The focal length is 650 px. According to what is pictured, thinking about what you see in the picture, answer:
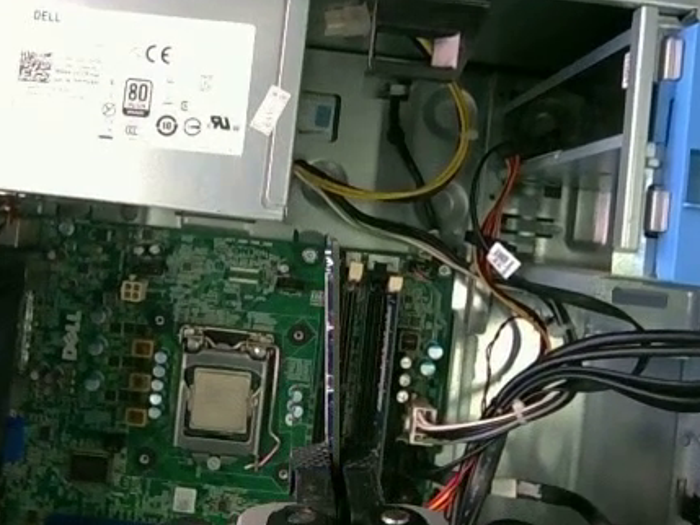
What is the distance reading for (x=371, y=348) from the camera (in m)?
0.345

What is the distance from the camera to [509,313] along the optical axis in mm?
368

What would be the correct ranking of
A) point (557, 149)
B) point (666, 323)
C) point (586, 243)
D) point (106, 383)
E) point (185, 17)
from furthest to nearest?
point (586, 243) → point (106, 383) → point (666, 323) → point (557, 149) → point (185, 17)

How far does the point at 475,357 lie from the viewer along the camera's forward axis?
0.365 meters

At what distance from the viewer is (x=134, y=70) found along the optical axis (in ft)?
0.651

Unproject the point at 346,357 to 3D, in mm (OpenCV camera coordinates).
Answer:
(-2, 50, 346)

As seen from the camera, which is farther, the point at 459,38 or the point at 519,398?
the point at 519,398

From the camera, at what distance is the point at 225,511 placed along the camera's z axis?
34.8 cm

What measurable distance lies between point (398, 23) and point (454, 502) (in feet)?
0.704

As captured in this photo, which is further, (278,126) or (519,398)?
(519,398)

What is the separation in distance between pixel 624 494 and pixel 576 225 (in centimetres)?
15.4

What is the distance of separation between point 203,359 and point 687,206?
0.236m

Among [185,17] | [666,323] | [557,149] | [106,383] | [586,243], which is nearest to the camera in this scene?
[185,17]

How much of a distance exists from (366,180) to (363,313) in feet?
0.240

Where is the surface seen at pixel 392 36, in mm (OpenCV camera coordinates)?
(14, -74, 210)

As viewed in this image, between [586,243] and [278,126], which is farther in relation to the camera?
[586,243]

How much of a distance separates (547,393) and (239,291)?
6.27 inches

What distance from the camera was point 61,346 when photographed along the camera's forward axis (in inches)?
13.30

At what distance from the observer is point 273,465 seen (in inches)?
13.77

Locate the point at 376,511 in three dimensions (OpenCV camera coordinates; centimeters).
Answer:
(0.4, 4.5, 12.1)

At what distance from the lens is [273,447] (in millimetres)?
349

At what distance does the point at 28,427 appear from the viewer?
13.29 inches

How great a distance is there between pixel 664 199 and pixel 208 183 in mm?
143
